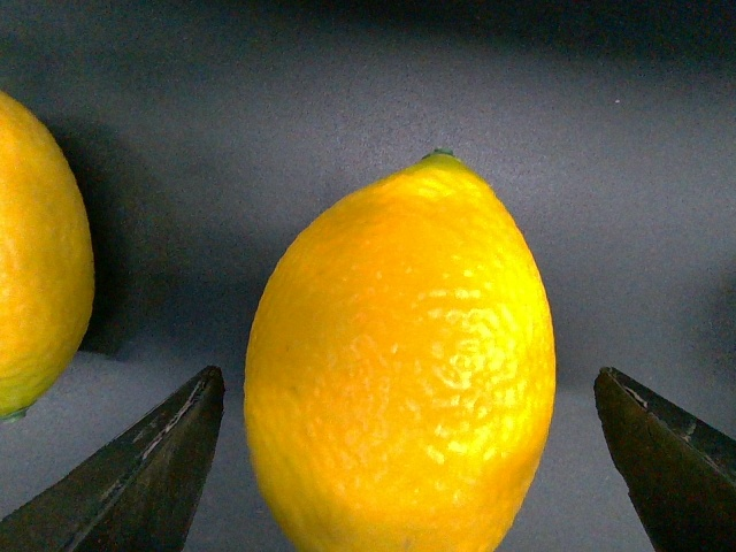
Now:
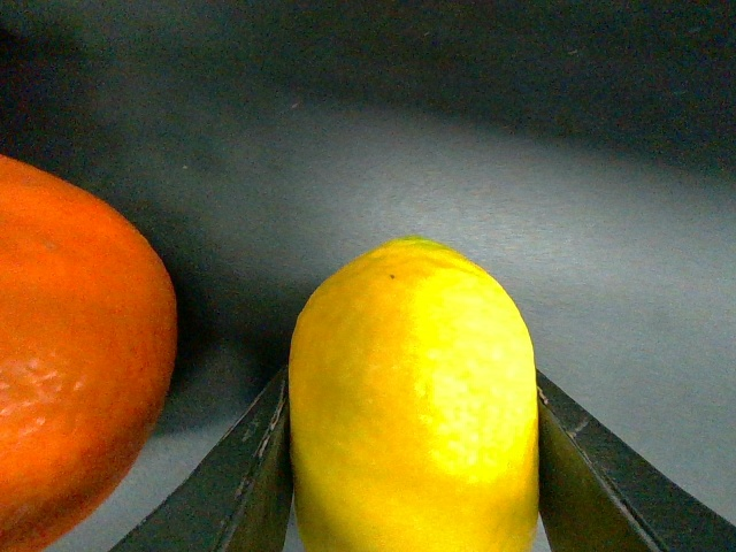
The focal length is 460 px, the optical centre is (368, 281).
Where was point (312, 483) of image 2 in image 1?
moved
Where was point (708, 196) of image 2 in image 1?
[360, 52]
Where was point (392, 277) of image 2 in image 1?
moved
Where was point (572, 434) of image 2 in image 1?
on the gripper
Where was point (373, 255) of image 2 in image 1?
moved
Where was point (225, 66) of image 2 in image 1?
out of view
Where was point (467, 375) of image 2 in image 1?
moved
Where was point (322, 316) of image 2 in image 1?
moved
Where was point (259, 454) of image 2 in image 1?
on the gripper
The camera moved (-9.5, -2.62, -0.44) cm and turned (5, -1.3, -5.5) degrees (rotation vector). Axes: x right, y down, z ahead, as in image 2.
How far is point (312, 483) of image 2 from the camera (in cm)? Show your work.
Match in image 1: it moved, so can't triangulate
Depth by eye ≈ 7.6 cm
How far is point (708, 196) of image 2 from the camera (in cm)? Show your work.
Match in image 1: (360, 52)
Lens distortion: small
With the camera's turn undone = (360, 52) rotated by (-5, 1.3, 5.5) degrees = (390, 101)
Parallax in x = 390 - 708 = -318 px
Pixels from centre = 390 - 368 = 22 px
Depth = (focal length · move right - pixels from centre · move ahead) / parallax = (460 · (-9.5) - 22 · (-0.44)) / (-318) = (-4370 - (-9.68)) / (-318) = -4360.32 / (-318) = 13.7 cm
